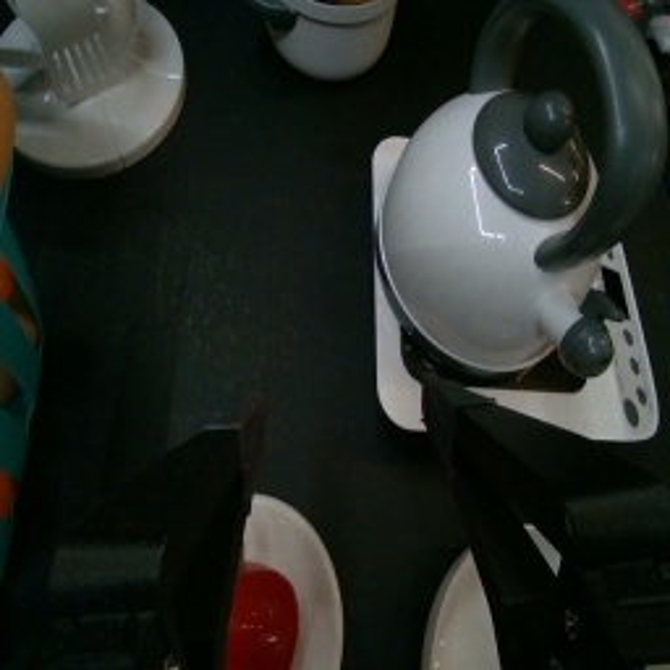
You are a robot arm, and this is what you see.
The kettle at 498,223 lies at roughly 0.188 metres from the camera.
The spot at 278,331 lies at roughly 0.260 metres from the camera.
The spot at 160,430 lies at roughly 0.236 metres from the camera.
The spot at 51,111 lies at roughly 0.276 metres from the camera.
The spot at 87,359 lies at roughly 0.243 metres from the camera.
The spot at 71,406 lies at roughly 0.235 metres from the camera.
